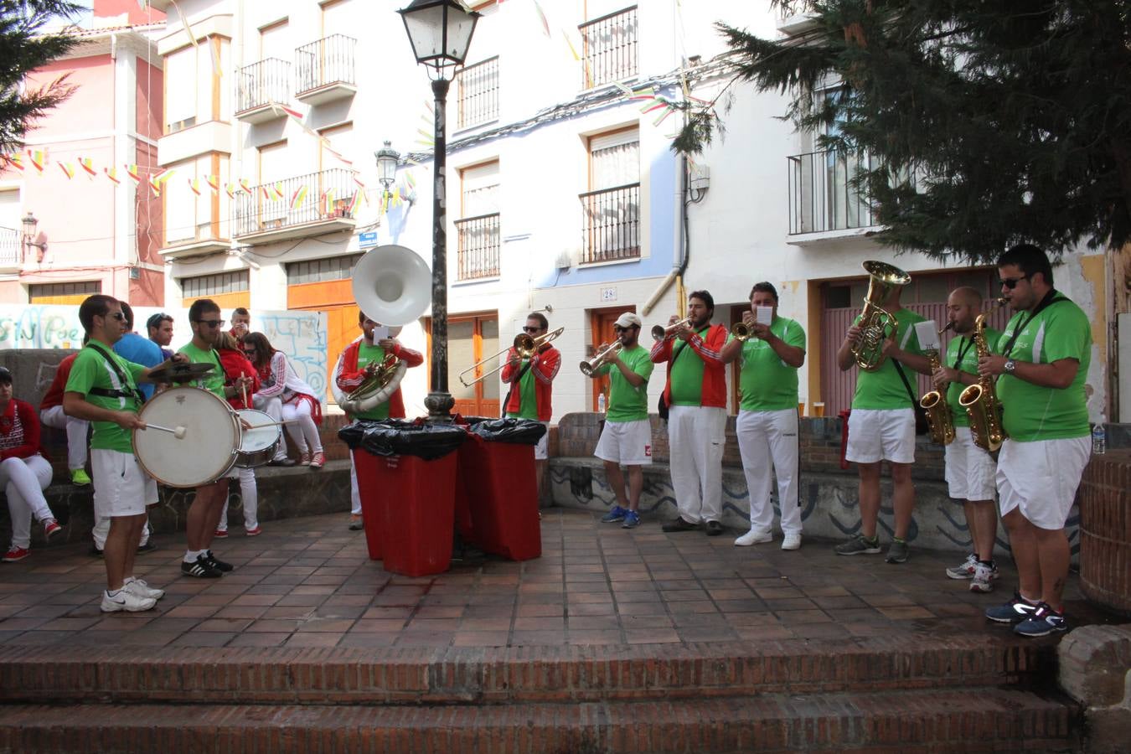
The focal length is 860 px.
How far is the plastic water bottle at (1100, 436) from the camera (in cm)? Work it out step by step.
Opposite edges: (1098, 422), (1100, 454)
True size ~ 21.5 cm
Apparent size = sqrt((1100 - 1098)**2 + (454 - 422)**2) = 32 px
Distance from the camera = focal length * true size / apparent size = 860 * 21.5 / 32 = 577.8 cm
